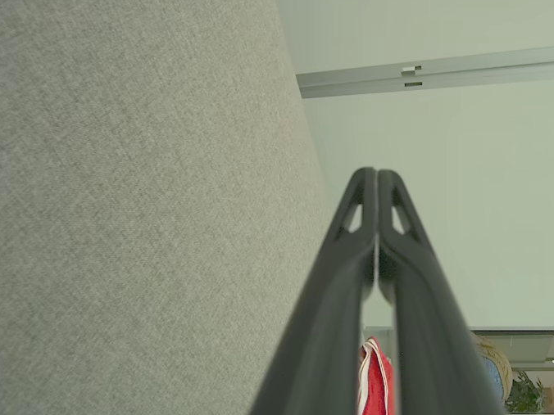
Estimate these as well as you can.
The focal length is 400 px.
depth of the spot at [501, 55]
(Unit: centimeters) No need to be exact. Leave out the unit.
63
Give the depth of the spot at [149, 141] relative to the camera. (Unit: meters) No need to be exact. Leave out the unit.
0.20
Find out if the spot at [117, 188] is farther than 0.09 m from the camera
Yes
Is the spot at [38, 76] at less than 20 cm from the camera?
Yes
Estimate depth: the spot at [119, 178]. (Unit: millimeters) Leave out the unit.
182
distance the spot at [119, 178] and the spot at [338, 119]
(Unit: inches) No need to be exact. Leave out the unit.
27
